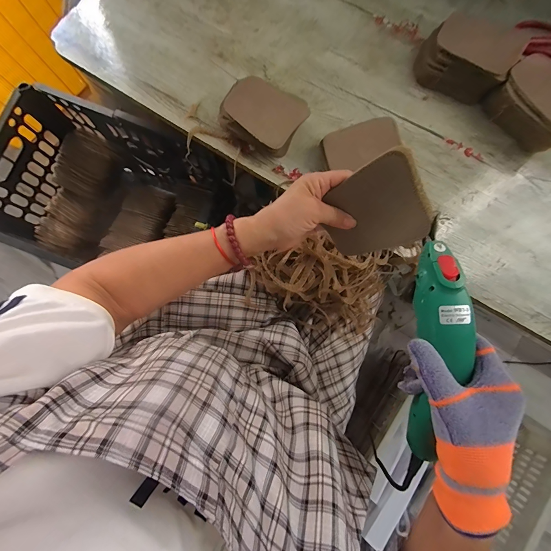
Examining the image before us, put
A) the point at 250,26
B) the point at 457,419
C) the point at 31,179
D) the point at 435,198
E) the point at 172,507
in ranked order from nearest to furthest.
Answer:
the point at 172,507 < the point at 457,419 < the point at 435,198 < the point at 250,26 < the point at 31,179

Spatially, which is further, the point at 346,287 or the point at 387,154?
the point at 346,287

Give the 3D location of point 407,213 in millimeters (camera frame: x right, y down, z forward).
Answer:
(130, -61, 286)

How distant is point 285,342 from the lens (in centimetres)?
42.3

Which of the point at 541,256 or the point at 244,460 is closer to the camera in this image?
the point at 244,460

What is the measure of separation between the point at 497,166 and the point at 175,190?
71.3 cm

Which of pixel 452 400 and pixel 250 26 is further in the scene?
pixel 250 26

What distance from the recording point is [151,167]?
0.791 meters

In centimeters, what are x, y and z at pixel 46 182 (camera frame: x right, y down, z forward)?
(-58.1, -23.7, 73.8)

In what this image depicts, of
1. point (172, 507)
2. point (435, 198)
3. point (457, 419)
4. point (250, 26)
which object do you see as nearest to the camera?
point (172, 507)

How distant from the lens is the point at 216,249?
0.319m

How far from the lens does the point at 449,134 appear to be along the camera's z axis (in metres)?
0.491

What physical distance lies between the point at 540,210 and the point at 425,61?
31.1 centimetres

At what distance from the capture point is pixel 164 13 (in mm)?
537

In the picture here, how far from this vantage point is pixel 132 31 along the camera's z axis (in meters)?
0.522

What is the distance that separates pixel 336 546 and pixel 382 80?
2.049ft

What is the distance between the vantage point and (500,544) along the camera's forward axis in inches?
24.21

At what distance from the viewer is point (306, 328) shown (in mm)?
463

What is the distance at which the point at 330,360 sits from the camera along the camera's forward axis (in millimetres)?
450

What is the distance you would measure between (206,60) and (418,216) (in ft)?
1.574

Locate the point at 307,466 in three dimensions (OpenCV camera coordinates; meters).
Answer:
(0.026, 0.156, 0.238)

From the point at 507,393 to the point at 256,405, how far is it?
0.201 metres

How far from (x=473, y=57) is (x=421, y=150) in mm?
151
